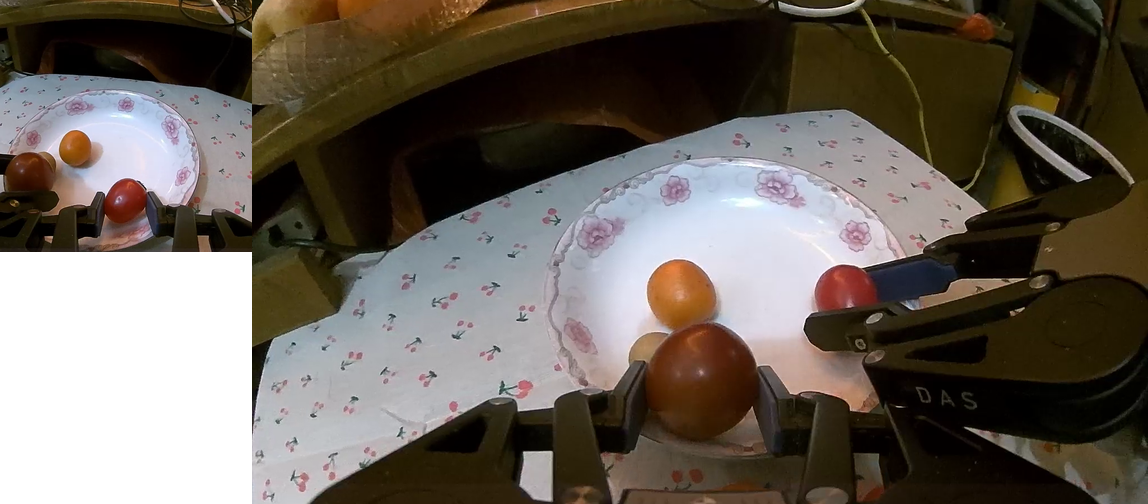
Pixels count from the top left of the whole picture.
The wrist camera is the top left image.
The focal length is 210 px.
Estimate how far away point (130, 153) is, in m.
0.22
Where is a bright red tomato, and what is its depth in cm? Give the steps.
Location: (124, 200)
Opposite edges: (107, 218), (142, 183)
Size in pixels = √((142 − 107)² + (218 − 183)²) = 49 px
Actual size ≈ 3.4 cm
Depth = focal length × actual size / size in pixels = 210 × 3.4 / 49 = 14.6 cm
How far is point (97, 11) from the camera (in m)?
0.24
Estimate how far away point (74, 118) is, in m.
0.24
